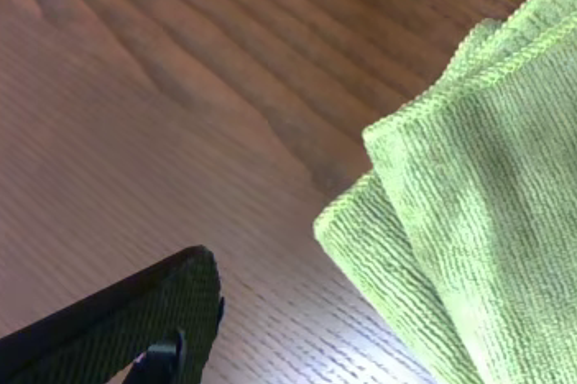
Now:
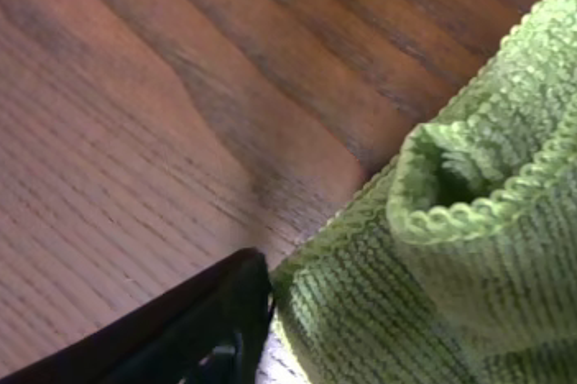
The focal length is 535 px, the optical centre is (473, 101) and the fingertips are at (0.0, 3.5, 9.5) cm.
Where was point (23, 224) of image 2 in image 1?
[175, 211]
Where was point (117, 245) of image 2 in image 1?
[232, 219]
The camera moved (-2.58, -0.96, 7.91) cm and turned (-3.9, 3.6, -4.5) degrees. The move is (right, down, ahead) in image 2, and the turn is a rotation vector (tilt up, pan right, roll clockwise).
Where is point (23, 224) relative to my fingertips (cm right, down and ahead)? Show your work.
In image 1: (175, 211)
Lens distortion: small
With the camera's turn undone = (175, 211) rotated by (3.9, -3.6, 4.5) degrees = (126, 151)
Shift in x = 126 - 23 = 103 px
Pixels from centre = 126 - 473 = -347 px
Depth = (focal length * move right - pixels from centre * move ahead) / shift = (535 * (-2.58) - (-347) * 7.91) / 103 = (-1380.3 - (-2744.77)) / 103 = 1364.47 / 103 = 13.2 cm
Right of the camera = (x - centre x) * depth / focal length = (23 - 473) * 13.2 / 535 = -11.1 cm
Down from the camera = (y - centre y) * depth / focal length = (224 - 101) * 13.2 / 535 = 3.0 cm
Offset = (right, down, depth) - fingertips = (-11.1, 3.0, 13.2) - (0.0, 3.5, 9.5) = (-11.1, -0.5, 3.7) cm
Between the fingers? no
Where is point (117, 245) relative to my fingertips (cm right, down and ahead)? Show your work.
In image 1: (232, 219)
Lens distortion: small
With the camera's turn undone = (232, 219) rotated by (3.9, -3.6, 4.5) degrees = (186, 164)
Shift in y = 164 - 245 = -81 px
Pixels from centre = 164 - 101 = 63 px
Depth = (focal length * move down - pixels from centre * move ahead) / shift = (535 * (-0.96) - 63 * 7.91) / (-81) = (-513.6 - 498.33) / (-81) = -1011.93 / (-81) = 12.5 cm
Right of the camera = (x - centre x) * depth / focal length = (117 - 473) * 12.5 / 535 = -8.3 cm
Down from the camera = (y - centre y) * depth / focal length = (245 - 101) * 12.5 / 535 = 3.4 cm
Offset = (right, down, depth) - fingertips = (-8.3, 3.4, 12.5) - (0.0, 3.5, 9.5) = (-8.3, -0.1, 3.0) cm
Between the fingers? no
